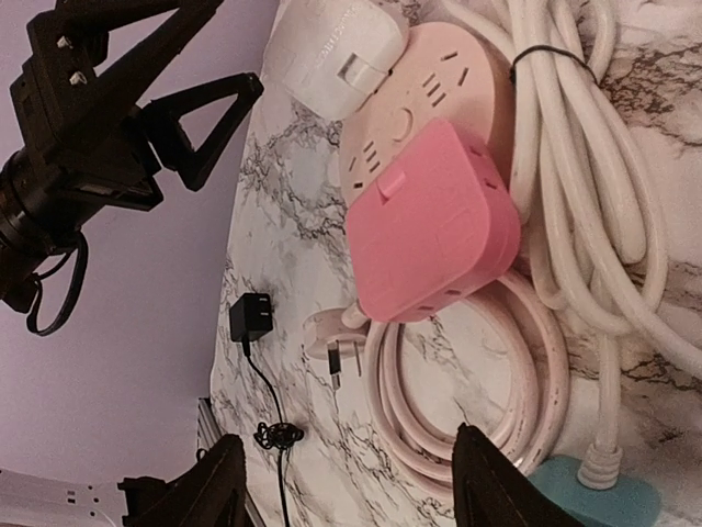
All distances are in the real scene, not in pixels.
The segment joining pixel x=637, y=224 and pixel x=282, y=156 has a length of 30.9 centimeters.
From the lens, pixel x=150, y=36 is about 10.8 centimeters away.
Seen from the camera, pixel x=44, y=345 lies at a depth of 44.4 centimeters.
Out of pixel x=404, y=379 and pixel x=282, y=156, closest to the camera is pixel x=404, y=379.
Of pixel x=437, y=380 and pixel x=637, y=224, the one nearer the lens is pixel x=637, y=224.
The camera is separated from pixel x=395, y=416 by 18.5 centimeters.
